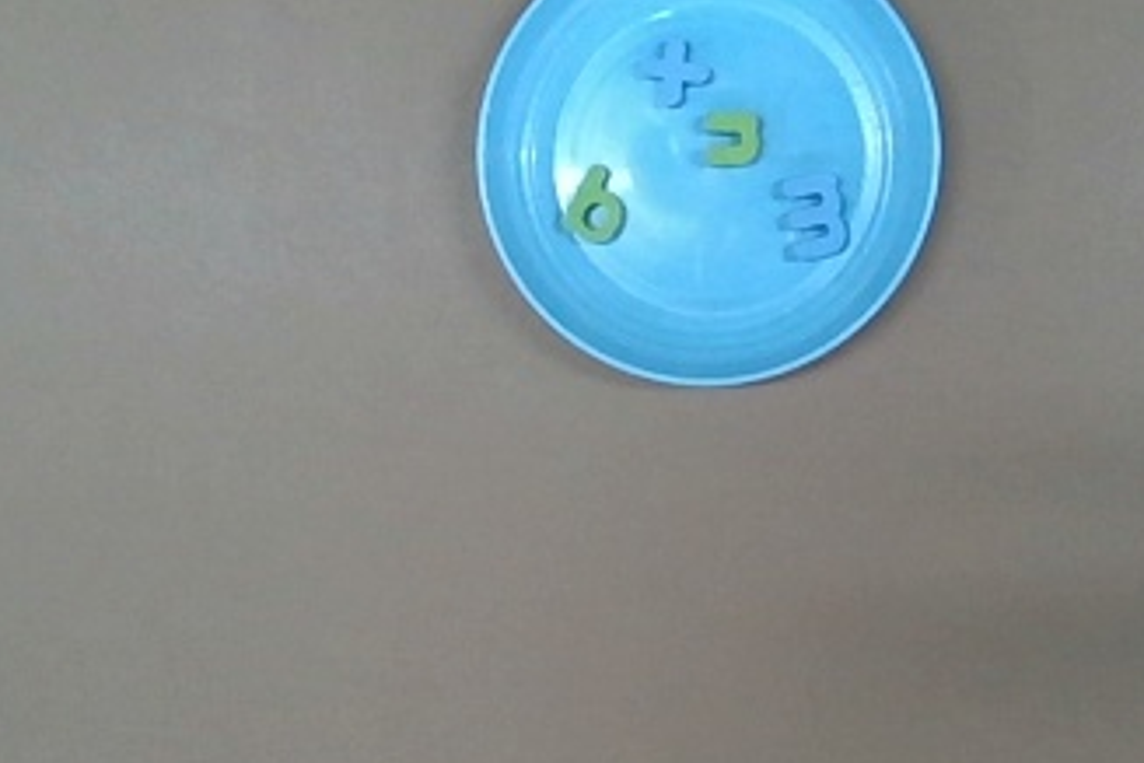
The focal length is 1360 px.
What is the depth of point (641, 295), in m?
0.609
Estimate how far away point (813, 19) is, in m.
0.592
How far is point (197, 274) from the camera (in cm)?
62.4
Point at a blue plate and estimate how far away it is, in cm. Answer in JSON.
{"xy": [711, 117], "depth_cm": 60.3}
